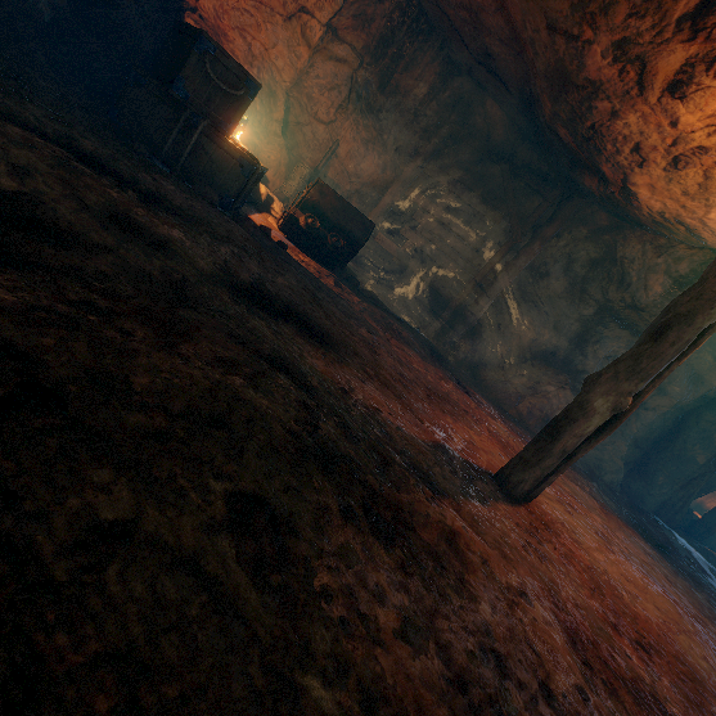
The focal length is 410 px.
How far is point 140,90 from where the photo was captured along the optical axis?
553 cm

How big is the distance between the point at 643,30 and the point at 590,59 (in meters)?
0.81

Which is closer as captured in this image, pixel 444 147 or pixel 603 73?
pixel 603 73

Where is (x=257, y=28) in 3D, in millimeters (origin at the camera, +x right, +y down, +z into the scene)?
(-2142, -7032, 8412)

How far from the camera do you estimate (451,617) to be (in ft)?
5.98

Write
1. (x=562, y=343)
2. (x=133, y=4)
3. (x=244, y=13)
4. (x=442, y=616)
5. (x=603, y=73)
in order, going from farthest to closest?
(x=562, y=343)
(x=244, y=13)
(x=133, y=4)
(x=603, y=73)
(x=442, y=616)

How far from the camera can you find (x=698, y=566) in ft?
29.2

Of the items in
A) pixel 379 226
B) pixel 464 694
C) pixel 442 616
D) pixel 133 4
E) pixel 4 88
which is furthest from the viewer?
pixel 379 226

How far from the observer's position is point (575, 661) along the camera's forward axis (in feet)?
7.84

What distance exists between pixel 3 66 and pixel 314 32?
6.29 metres

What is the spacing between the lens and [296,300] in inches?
179

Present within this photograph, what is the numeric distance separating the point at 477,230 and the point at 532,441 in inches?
336

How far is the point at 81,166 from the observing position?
3104 mm

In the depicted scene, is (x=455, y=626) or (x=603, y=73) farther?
(x=603, y=73)

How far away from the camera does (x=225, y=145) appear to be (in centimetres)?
580

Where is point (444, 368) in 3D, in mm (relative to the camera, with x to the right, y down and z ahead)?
(1663, 178, 8049)

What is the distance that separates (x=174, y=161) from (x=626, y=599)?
7.54 meters

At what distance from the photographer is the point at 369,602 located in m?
1.55

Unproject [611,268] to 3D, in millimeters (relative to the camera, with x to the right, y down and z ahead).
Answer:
(5756, -2074, 9446)

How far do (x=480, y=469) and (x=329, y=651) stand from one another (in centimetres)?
328

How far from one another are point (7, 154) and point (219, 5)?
8051 millimetres

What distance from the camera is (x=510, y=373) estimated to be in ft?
31.7
